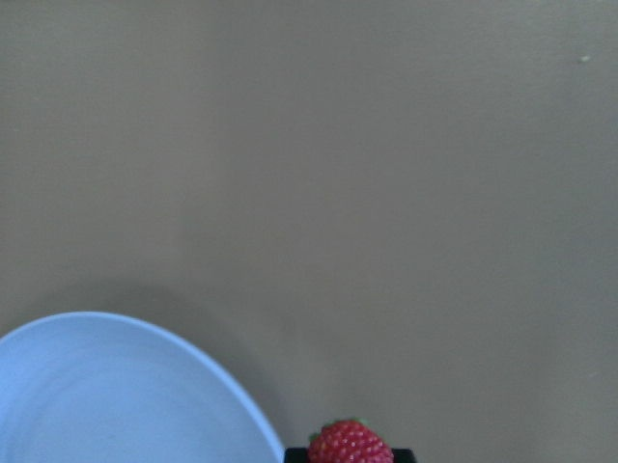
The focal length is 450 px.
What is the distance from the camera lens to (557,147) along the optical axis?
0.676 ft

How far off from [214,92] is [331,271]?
0.390 feet

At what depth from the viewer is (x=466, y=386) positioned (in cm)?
21.2

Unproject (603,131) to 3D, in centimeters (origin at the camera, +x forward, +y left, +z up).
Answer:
(20.2, -13.3, 4.5)

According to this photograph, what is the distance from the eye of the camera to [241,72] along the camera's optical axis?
245 millimetres

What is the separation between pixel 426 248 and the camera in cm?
21.8

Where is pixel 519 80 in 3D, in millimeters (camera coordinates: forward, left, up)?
(211, -99, 71)

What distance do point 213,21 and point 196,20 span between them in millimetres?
11

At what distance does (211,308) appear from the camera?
24.4cm

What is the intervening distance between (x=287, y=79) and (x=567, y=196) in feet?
0.490

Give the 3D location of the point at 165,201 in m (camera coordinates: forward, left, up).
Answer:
(0.253, 0.082, 0.016)

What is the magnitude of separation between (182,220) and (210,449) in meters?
0.124

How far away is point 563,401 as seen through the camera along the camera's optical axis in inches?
7.95

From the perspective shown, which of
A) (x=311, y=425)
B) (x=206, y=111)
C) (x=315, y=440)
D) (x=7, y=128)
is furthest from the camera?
(x=7, y=128)

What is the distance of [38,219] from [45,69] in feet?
0.306

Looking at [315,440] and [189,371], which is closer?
[315,440]

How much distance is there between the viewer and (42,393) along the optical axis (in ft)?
0.853

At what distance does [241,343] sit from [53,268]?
0.422 ft

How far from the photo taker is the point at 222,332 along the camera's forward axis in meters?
0.242

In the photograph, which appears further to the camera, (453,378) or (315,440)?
(453,378)

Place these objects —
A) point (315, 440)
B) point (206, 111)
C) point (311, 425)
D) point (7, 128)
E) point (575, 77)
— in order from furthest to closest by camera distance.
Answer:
point (7, 128), point (206, 111), point (311, 425), point (575, 77), point (315, 440)

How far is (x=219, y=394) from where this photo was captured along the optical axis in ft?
0.755
